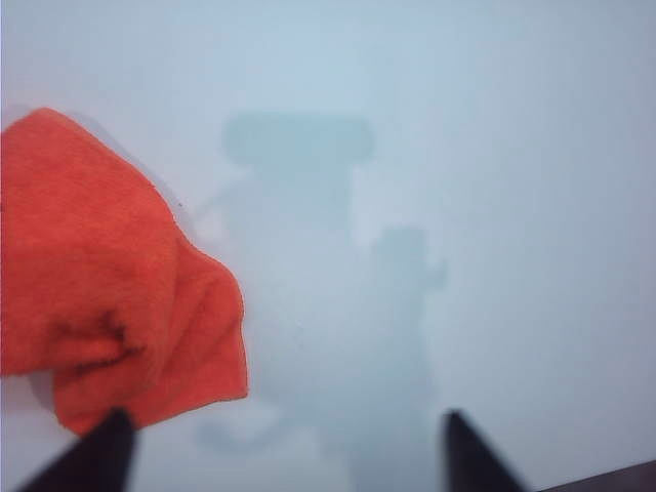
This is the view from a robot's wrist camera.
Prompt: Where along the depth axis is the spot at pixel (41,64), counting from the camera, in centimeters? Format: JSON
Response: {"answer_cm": 22.1}

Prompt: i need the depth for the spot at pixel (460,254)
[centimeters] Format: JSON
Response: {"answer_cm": 34.6}

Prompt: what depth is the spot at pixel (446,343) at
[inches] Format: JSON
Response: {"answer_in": 13.6}

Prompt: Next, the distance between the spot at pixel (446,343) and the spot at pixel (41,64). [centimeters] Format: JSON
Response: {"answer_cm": 30.0}

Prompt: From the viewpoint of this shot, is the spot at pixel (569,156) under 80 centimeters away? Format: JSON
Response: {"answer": true}

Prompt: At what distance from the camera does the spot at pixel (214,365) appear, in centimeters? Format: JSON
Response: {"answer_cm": 25.8}

